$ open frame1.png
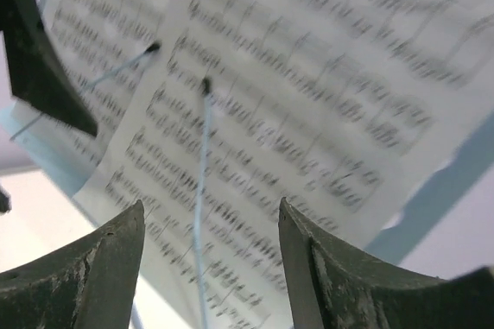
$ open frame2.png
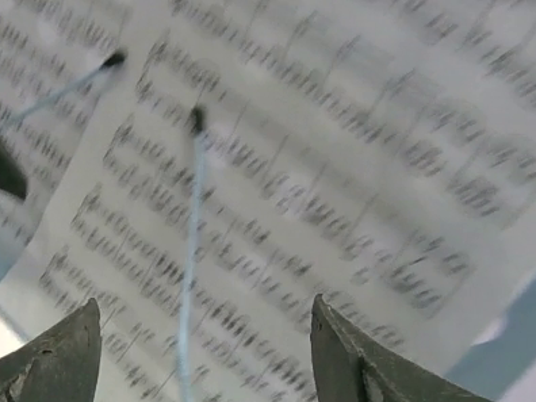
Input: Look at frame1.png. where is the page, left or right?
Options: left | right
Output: right
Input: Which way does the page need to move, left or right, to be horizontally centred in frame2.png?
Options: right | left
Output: left
